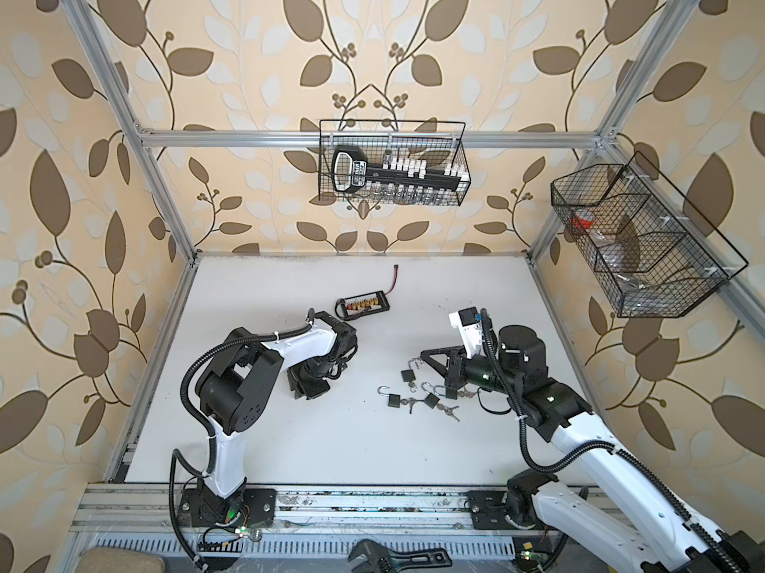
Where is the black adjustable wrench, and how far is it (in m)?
(381, 563), 0.684 m
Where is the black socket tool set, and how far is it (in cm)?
(393, 180), 87.5 cm
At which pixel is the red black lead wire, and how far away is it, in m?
(396, 267), 1.189 m
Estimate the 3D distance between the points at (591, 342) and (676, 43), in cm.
70.1
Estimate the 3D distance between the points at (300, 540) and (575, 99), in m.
1.174
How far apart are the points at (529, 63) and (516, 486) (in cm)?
89.4
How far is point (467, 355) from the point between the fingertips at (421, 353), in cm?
10.4
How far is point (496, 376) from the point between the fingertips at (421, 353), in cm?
15.4
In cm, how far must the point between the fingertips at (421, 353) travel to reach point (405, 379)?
21.5
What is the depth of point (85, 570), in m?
0.664
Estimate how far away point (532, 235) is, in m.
1.194
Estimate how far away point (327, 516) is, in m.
0.748
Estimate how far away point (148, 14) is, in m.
0.757
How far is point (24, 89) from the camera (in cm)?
63.1
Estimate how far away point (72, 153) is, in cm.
74.2
